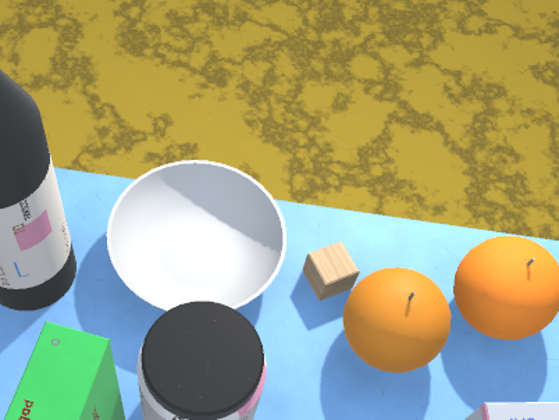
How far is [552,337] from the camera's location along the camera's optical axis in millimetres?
637

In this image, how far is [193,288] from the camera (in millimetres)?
615

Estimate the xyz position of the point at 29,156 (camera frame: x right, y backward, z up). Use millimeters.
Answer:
(-150, -451, 32)

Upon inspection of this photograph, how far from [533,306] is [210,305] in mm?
251

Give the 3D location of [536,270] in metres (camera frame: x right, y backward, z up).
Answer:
(0.192, -0.579, -0.047)

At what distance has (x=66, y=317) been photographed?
23.28 inches

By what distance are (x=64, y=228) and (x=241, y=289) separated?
149mm

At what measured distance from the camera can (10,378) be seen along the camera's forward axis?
559 millimetres

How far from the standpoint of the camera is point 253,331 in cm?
47.8

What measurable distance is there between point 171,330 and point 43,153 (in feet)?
0.448

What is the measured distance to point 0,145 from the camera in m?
0.432

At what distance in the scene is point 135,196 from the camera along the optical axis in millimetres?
626

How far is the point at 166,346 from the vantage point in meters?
0.464
